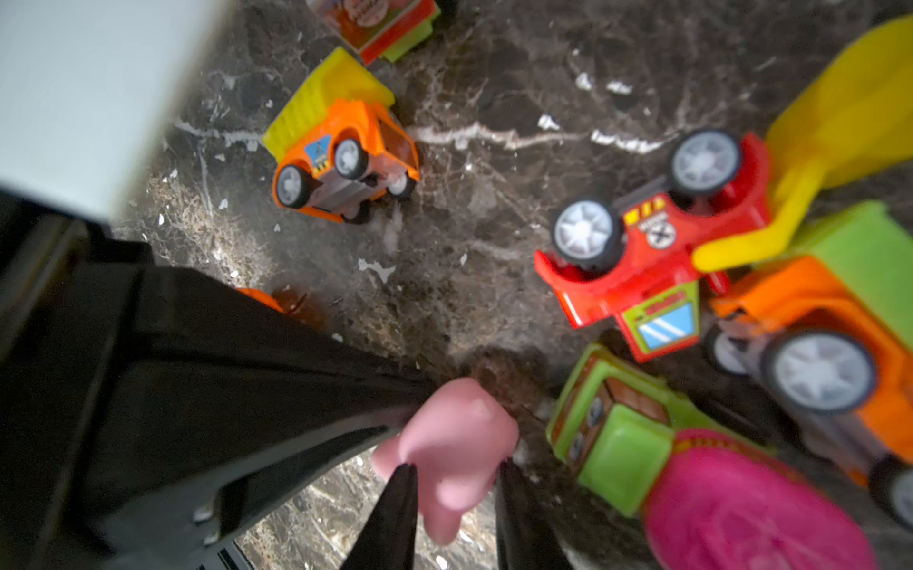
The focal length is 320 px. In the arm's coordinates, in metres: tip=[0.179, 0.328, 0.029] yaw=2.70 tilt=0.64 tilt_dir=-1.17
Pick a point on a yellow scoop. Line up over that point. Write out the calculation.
Yellow scoop: pixel (810, 147)
Where the gripper would land: (453, 475)
Offset right in the image: about 0.071 m
Offset up in the image: about 0.075 m
Image right, in the arm's axes = (cos(yaw), sin(yaw)) = (cos(2.70), sin(2.70)) = (-0.904, 0.427)
Image up, in the arm's axes = (-sin(yaw), cos(yaw)) = (-0.427, -0.904)
Move = offset right * image right + offset up * image up = 0.071 * (-0.904, 0.427) + 0.075 * (-0.427, -0.904) = (-0.096, -0.037) m
New position = tip + move = (0.179, 0.328) + (-0.096, -0.037) = (0.083, 0.291) m
Length of the move = sqrt((-0.096)^2 + (-0.037)^2) = 0.103 m
Lined up before the move (within 0.02 m)? 0.103 >= 0.02, so no
